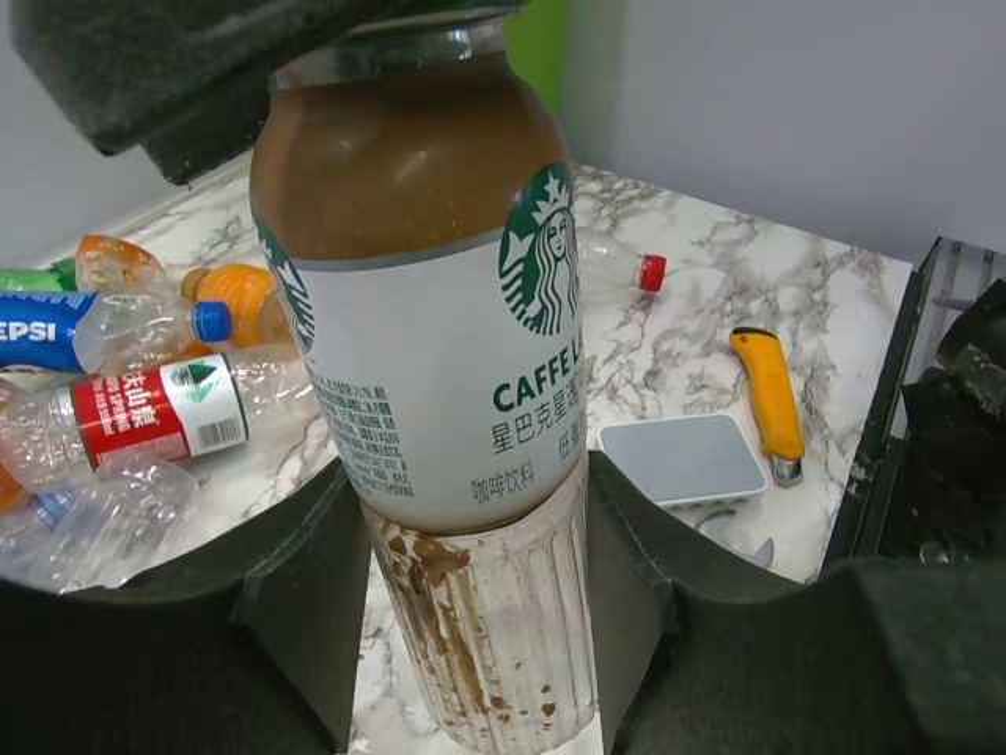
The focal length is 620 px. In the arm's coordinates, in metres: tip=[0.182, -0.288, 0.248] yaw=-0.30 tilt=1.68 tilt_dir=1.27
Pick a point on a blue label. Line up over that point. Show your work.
Blue label: at (36, 321)
Where the gripper would land: (480, 463)
Error right in the image ≈ -0.311 m
Error up in the image ≈ 0.233 m
Image right, in the arm's axes = (cos(yaw), sin(yaw)) = (cos(-0.30), sin(-0.30)) = (0.955, -0.296)
Image up, in the arm's axes = (-sin(yaw), cos(yaw)) = (0.296, 0.955)
Move = error right · image right + error up · image up = -0.311 · (0.955, -0.296) + 0.233 · (0.296, 0.955) = (-0.228, 0.315) m
New position = tip + move = (0.182, -0.288) + (-0.228, 0.315) = (-0.046, 0.027) m
Distance to move = √((-0.228)² + 0.315²) = 0.389 m
Lined up to begin with (within 0.02 m)? 0.389 ≥ 0.02, so no
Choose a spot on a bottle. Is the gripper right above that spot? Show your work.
Bottle: at (194, 408)
Where the gripper would land: (480, 463)
Error right in the image ≈ -0.192 m
Error up in the image ≈ 0.176 m
Image right, in the arm's axes = (cos(yaw), sin(yaw)) = (cos(-0.30), sin(-0.30)) = (0.955, -0.296)
Image up, in the arm's axes = (-sin(yaw), cos(yaw)) = (0.296, 0.955)
Move = error right · image right + error up · image up = -0.192 · (0.955, -0.296) + 0.176 · (0.296, 0.955) = (-0.131, 0.225) m
New position = tip + move = (0.182, -0.288) + (-0.131, 0.225) = (0.051, -0.063) m
Distance to move = √((-0.131)² + 0.225²) = 0.260 m
Lined up (within 0.02 m)? 0.260 ≥ 0.02, so no
